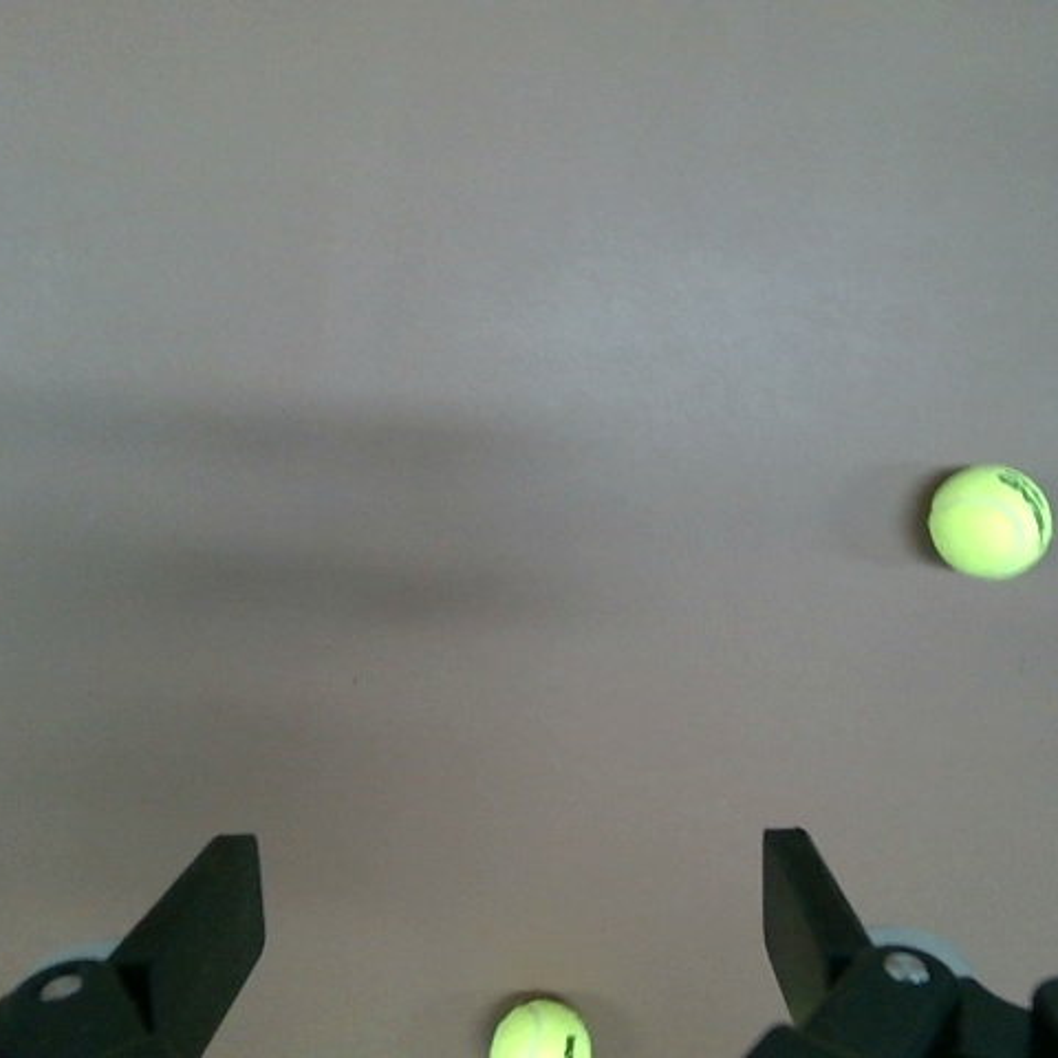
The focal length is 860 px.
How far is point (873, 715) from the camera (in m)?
0.559
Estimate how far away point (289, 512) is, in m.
0.523
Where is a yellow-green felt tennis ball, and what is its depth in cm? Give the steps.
Position in the image: (992, 519)
Opposite edges: (990, 466), (990, 578)
Apparent span = 578 - 466 = 112 px
Actual span ≈ 6.5 cm
Depth = focal length × actual span / apparent span = 860 × 6.5 / 112 = 49.9 cm
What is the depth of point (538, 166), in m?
0.491
